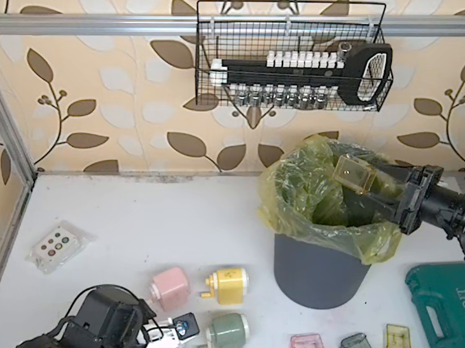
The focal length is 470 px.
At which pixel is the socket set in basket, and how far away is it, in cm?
(361, 74), 85.4 cm
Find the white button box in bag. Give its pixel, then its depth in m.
(60, 242), 1.051 m
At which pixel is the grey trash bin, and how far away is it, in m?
(312, 275), 0.981 m
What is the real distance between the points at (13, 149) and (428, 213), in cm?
98.9
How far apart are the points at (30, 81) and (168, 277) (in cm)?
54.3
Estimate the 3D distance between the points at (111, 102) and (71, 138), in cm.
16.4
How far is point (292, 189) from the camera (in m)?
0.831
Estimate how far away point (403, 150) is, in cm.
119.5
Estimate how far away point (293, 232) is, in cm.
79.1
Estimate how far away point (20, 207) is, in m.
1.218
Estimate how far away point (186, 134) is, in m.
1.165
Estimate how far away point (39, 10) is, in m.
0.931
